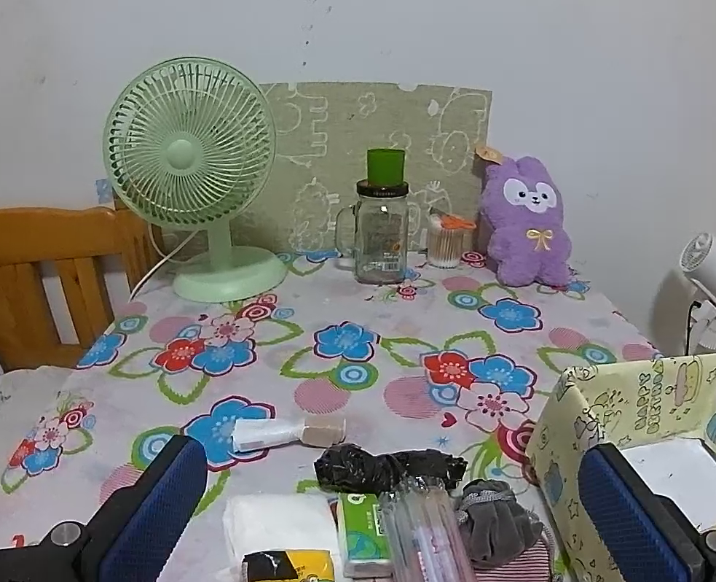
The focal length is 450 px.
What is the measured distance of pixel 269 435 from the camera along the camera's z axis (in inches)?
13.55

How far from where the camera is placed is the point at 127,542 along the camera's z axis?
0.069 m

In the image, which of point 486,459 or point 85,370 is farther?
point 85,370

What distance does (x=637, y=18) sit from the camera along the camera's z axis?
589 millimetres

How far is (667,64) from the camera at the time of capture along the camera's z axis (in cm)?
62.3

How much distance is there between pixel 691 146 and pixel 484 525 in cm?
86.6

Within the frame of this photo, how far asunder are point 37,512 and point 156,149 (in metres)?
0.390

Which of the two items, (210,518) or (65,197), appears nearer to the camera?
(210,518)

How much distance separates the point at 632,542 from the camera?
7.0cm

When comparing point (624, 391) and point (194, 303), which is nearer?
point (624, 391)

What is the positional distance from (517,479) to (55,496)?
0.379 m

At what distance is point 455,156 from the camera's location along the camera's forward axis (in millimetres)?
709

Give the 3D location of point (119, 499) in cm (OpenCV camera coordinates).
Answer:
(-5.2, 4.4, 7.9)

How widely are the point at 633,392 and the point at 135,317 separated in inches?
22.65

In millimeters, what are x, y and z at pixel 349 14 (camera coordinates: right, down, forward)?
(-21, -430, 605)

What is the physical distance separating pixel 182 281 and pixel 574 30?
756 millimetres

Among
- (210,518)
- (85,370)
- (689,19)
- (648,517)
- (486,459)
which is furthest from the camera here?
(689,19)

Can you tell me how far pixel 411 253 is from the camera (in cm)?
75.6

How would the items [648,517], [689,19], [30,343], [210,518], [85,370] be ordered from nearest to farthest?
[648,517]
[210,518]
[85,370]
[689,19]
[30,343]

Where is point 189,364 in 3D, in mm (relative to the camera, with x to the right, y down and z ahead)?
(-185, 78, 462)

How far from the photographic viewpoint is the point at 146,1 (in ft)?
1.860

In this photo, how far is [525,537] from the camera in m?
0.237

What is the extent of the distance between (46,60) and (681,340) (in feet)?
4.873
